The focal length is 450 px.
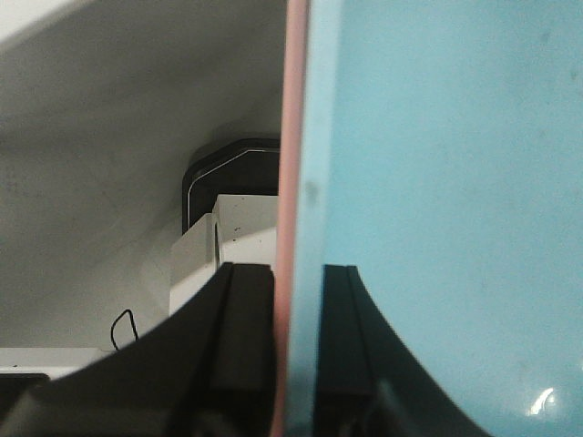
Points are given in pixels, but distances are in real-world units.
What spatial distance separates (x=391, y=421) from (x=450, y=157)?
0.142 metres

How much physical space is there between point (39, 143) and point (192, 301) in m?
1.013

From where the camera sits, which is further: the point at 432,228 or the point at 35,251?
the point at 35,251

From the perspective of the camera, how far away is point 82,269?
1.088 metres

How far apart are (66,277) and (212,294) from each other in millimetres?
1119

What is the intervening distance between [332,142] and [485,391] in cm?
12.9

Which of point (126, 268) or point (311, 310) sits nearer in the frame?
point (311, 310)

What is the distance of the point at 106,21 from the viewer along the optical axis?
0.925 meters

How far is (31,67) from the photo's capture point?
93.7 centimetres

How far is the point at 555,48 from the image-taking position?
6.94 inches

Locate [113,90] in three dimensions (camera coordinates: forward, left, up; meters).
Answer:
(0.966, 0.362, 0.234)

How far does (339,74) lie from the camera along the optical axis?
0.163m

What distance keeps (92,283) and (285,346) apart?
1.132 m

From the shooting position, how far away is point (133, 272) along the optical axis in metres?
1.133

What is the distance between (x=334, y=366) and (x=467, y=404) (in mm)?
145

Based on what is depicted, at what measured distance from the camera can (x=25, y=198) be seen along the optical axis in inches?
40.11

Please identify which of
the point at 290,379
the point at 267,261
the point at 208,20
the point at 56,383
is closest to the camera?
the point at 56,383

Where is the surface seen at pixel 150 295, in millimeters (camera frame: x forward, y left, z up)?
(1175, 343, -254)

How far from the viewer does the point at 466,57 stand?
0.572ft

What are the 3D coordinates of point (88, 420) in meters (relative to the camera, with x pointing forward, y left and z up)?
(0.055, 0.023, -0.027)

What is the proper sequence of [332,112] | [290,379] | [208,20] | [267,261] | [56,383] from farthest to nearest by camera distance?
[208,20] → [267,261] → [332,112] → [290,379] → [56,383]

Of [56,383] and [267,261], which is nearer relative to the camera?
[56,383]

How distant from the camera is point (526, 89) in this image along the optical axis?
180 millimetres
